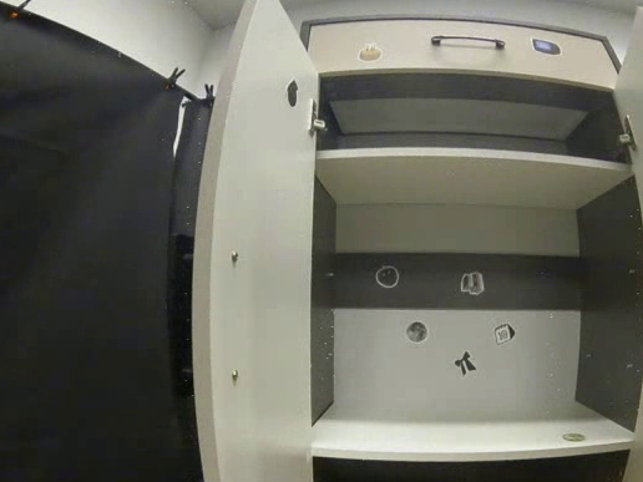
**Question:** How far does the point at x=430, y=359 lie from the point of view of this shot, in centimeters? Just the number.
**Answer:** 67.3

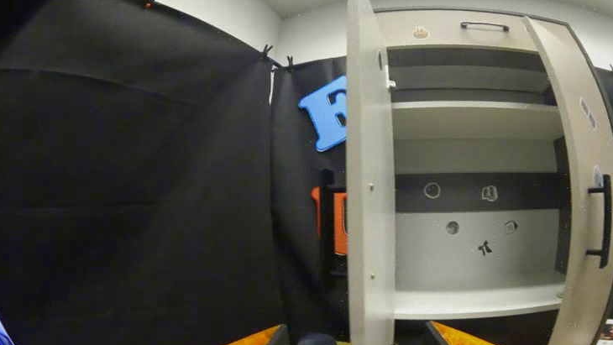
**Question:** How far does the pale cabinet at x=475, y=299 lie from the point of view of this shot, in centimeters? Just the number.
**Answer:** 40.6

